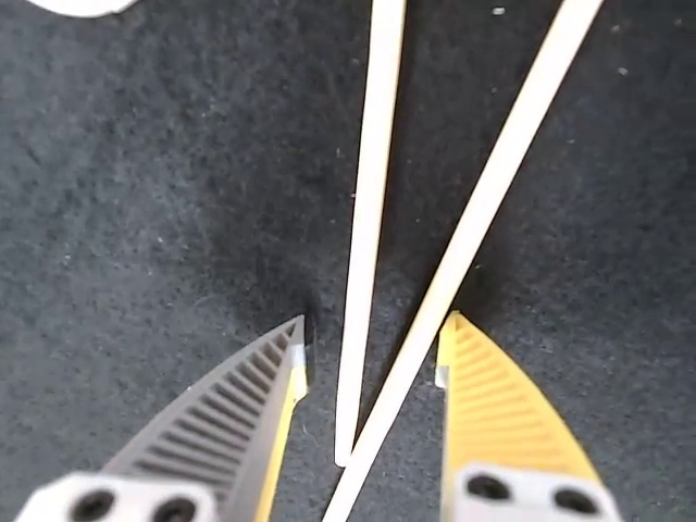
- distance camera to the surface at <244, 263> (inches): 4.3
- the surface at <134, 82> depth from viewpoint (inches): 3.7
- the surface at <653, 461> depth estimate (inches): 5.0
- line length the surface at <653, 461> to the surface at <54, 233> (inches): 6.1
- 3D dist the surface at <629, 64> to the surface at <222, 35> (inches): 2.9
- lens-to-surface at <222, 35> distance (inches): 3.6
